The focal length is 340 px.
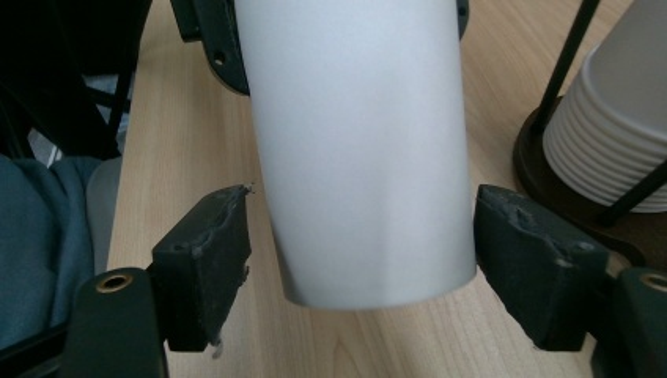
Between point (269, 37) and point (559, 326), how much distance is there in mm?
94

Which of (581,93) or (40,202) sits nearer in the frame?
(581,93)

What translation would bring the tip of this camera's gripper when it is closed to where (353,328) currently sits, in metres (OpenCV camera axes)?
(0.001, 0.063, 0.056)

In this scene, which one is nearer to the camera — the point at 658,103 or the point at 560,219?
the point at 560,219

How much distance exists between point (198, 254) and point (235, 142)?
19.5 cm

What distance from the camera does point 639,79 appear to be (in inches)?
5.21

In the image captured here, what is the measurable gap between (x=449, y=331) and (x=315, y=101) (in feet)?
0.443

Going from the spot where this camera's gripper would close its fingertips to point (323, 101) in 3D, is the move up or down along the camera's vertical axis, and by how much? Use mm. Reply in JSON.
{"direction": "up", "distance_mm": 25}

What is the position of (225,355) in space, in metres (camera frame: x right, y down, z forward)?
(-0.054, 0.083, 0.170)

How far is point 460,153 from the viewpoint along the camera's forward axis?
0.092 metres

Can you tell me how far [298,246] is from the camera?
3.77 inches

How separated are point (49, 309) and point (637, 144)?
0.302 m

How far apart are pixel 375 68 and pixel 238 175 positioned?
0.179 meters

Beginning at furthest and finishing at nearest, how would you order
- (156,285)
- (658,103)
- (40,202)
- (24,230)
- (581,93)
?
(40,202)
(24,230)
(581,93)
(658,103)
(156,285)

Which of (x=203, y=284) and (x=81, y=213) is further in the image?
(x=81, y=213)

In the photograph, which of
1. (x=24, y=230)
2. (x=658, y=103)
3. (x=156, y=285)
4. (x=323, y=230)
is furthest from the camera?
(x=24, y=230)

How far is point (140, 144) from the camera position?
10.37 inches

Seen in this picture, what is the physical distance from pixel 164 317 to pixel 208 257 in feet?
0.048

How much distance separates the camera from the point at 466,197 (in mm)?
84

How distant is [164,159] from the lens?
250 mm

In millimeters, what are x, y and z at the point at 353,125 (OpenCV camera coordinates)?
(4, -13, 71)

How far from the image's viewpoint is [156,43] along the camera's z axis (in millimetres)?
340

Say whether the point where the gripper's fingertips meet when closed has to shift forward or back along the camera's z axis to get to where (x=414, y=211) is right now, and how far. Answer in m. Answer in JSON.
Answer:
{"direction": "back", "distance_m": 0.023}

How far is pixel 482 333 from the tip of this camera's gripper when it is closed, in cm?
9.9

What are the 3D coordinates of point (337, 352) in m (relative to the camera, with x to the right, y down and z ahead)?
(0.002, 0.079, 0.164)

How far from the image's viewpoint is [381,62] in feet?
0.228

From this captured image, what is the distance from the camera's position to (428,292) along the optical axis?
0.306 ft
